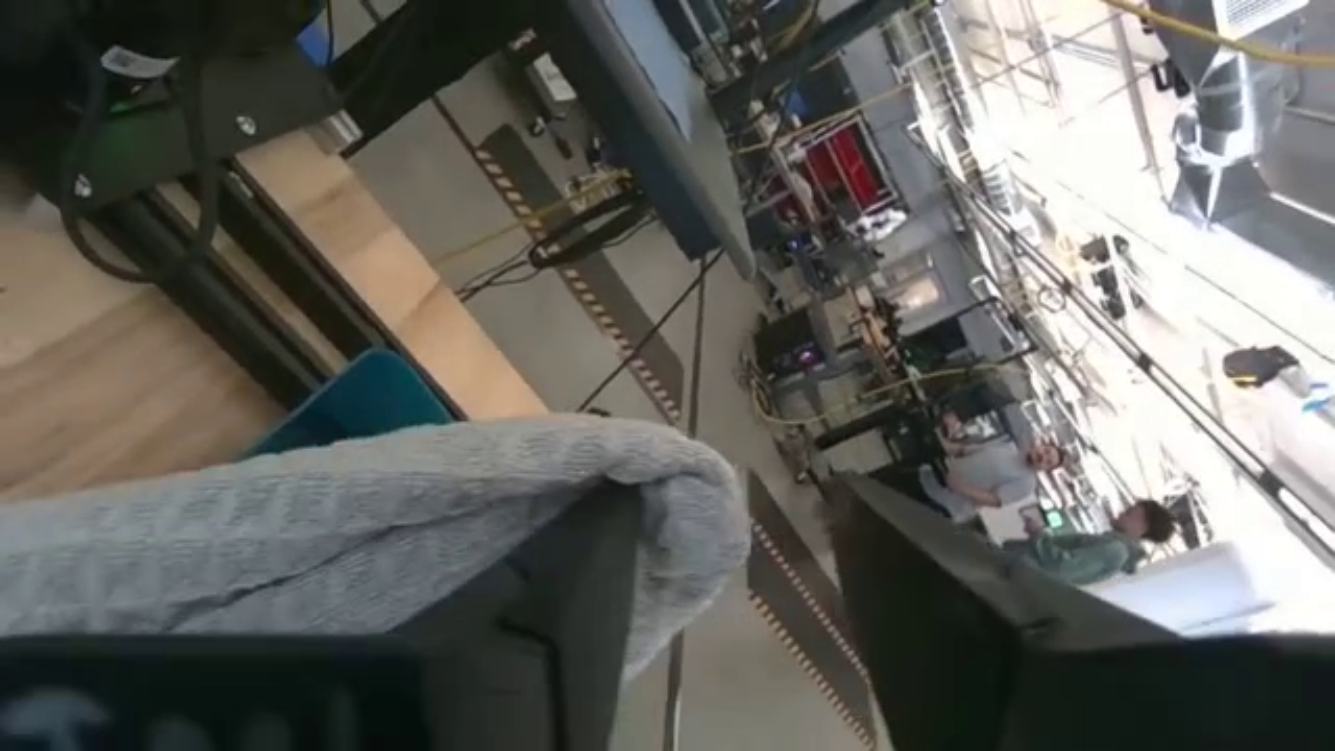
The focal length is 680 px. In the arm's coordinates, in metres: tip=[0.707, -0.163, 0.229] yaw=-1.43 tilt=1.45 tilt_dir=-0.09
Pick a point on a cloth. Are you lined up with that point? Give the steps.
Cloth: pixel (678, 512)
Where the gripper would land if it went straight down: (734, 494)
Offset right in the picture ≈ -0.007 m
Offset up in the picture ≈ -0.006 m
Picture right, in the arm's axes = (cos(yaw), sin(yaw)) = (cos(-1.43), sin(-1.43)) = (0.140, -0.990)
Picture up, in the arm's axes = (-sin(yaw), cos(yaw)) = (0.990, 0.140)
Move = offset right × picture right + offset up × picture up = -0.007 × (0.140, -0.990) + (-0.006) × (0.990, 0.140) = (-0.007, 0.006) m
Goal = tip + move = (0.707, -0.163) + (-0.007, 0.006) = (0.700, -0.157) m
Distance to move = √((-0.007)² + 0.006²) = 0.009 m
Lined up (within 0.02 m)? 0.009 < 0.02, so yes
